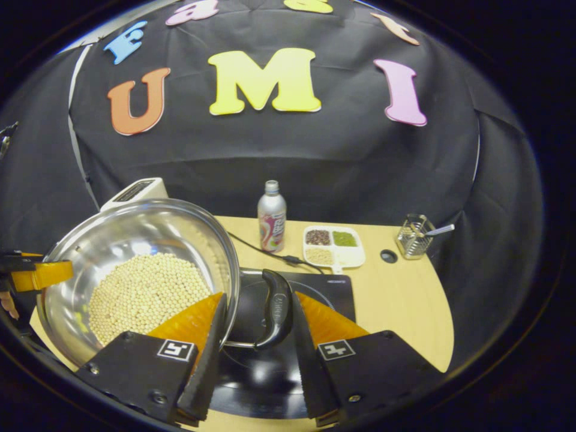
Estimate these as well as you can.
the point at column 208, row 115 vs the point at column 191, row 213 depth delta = 32.8 centimeters.
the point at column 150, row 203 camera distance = 21.5 centimeters.
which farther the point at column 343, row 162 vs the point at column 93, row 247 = The point at column 343, row 162.
